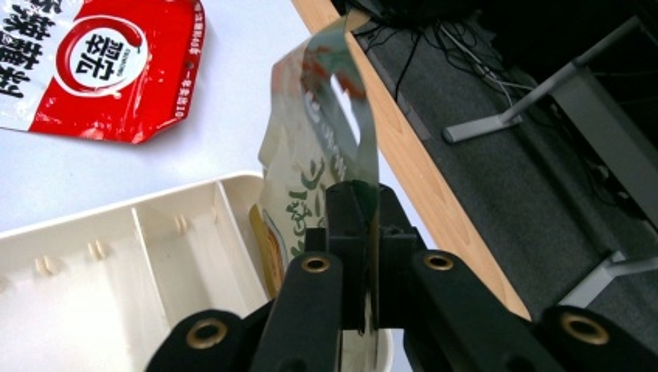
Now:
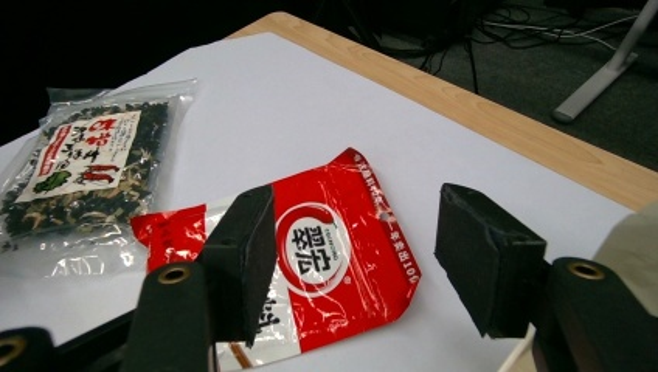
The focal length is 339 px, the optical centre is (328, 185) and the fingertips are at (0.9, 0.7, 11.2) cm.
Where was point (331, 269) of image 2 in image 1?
[108, 80]
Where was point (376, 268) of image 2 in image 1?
[150, 99]
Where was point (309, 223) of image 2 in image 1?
[114, 37]
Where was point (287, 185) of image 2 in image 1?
out of view
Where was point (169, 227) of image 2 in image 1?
out of view
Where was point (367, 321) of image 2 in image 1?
[112, 132]
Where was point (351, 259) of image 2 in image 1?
[133, 82]
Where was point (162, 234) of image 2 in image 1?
out of view
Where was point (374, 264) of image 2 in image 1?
[152, 95]
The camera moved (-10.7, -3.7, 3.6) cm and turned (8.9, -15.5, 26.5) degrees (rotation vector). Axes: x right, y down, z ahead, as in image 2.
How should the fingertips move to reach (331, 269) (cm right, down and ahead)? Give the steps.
Same point in image 1: (108, 80)
Lens distortion: small
Without the rotation = (108, 80) rotated by (-8.9, 15.5, -26.5) degrees = (212, 217)
Shift in x = 212 - 331 = -119 px
Pixels from centre = 212 - 328 = -116 px
Depth = (focal length * move right - pixels from centre * move ahead) / shift = (339 * (-10.7) - (-116) * 3.6) / (-119) = (-3627.3 - (-417.6)) / (-119) = -3209.7 / (-119) = 27.0 cm
Right of the camera = (x - centre x) * depth / focal length = (331 - 328) * 27.0 / 339 = 0.2 cm
Down from the camera = (y - centre y) * depth / focal length = (269 - 185) * 27.0 / 339 = 6.7 cm
Offset = (right, down, depth) - fingertips = (0.2, 6.7, 27.0) - (0.9, 0.7, 11.2) = (-0.7, 6.0, 15.8) cm
If I closed now, would that point be between the fingertips? no
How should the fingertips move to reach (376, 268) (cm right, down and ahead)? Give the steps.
Same point in image 1: (150, 99)
Lens distortion: small
Without the rotation = (150, 99) rotated by (-8.9, 15.5, -26.5) degrees = (248, 216)
Shift in x = 248 - 376 = -128 px
Pixels from centre = 248 - 328 = -80 px
Depth = (focal length * move right - pixels from centre * move ahead) / shift = (339 * (-10.7) - (-80) * 3.6) / (-128) = (-3627.3 - (-288)) / (-128) = -3339.3 / (-128) = 26.1 cm
Right of the camera = (x - centre x) * depth / focal length = (376 - 328) * 26.1 / 339 = 3.7 cm
Down from the camera = (y - centre y) * depth / focal length = (268 - 185) * 26.1 / 339 = 6.4 cm
Offset = (right, down, depth) - fingertips = (3.7, 6.4, 26.1) - (0.9, 0.7, 11.2) = (2.8, 5.7, 14.9) cm
If I closed now, would that point be between the fingertips? no
